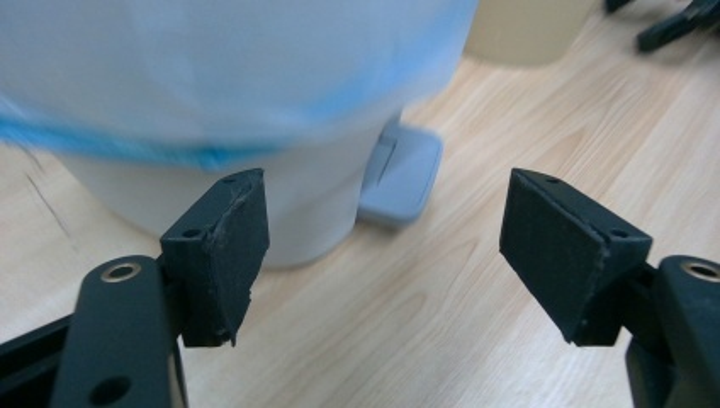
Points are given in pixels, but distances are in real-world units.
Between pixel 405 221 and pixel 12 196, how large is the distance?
0.785ft

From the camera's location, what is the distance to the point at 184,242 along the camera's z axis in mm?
69

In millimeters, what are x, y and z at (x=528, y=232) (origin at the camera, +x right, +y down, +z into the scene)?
(42, 7, 92)

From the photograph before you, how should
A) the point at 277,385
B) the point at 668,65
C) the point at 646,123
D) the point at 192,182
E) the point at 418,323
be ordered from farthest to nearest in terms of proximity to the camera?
the point at 668,65 → the point at 646,123 → the point at 418,323 → the point at 277,385 → the point at 192,182

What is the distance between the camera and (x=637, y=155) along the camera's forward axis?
10.87 inches

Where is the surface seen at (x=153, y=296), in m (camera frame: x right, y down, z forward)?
(-0.035, 0.016, 0.062)

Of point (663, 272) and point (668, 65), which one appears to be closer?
point (663, 272)

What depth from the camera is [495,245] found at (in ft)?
0.73

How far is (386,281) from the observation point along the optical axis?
20.6cm

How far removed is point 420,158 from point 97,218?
0.643 ft

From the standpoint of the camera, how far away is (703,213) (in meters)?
0.24

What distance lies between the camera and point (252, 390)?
17.1 centimetres

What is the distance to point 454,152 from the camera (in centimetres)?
26.7

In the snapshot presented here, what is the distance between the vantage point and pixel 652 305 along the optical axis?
0.06 meters

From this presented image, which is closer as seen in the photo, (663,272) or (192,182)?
(663,272)

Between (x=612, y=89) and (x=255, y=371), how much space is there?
0.36 m
